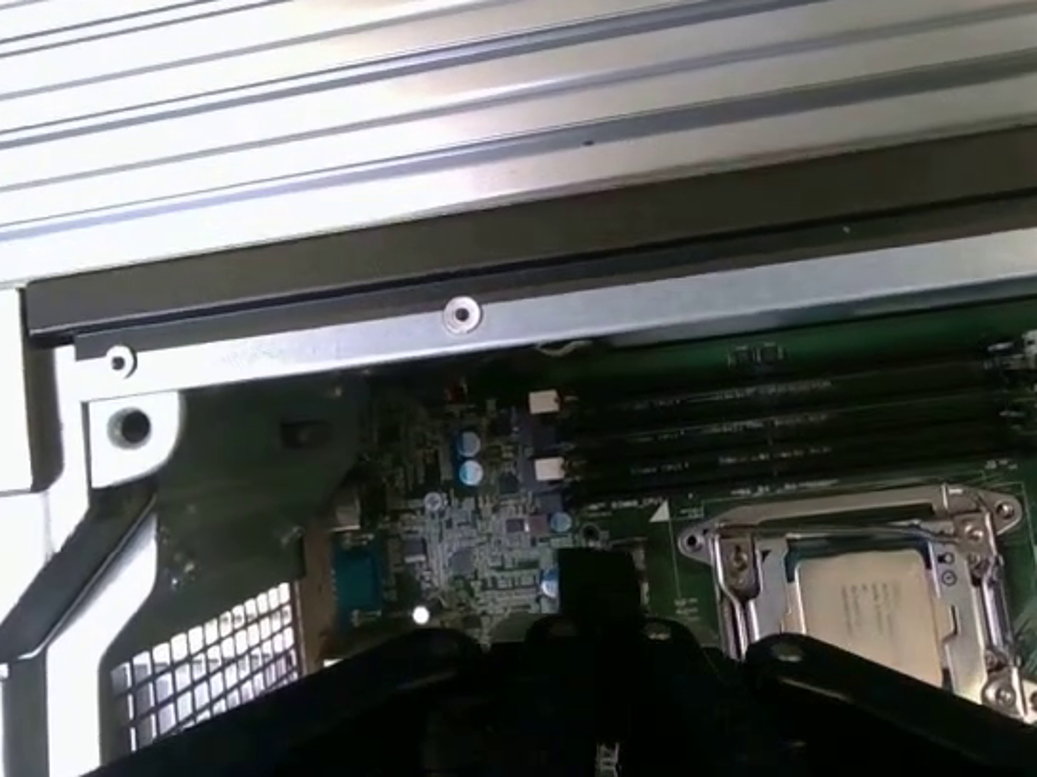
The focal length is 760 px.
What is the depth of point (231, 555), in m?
0.160
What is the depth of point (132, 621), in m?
0.120
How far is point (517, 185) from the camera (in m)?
0.271
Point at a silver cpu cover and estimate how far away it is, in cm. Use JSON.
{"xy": [887, 576], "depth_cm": 22.2}
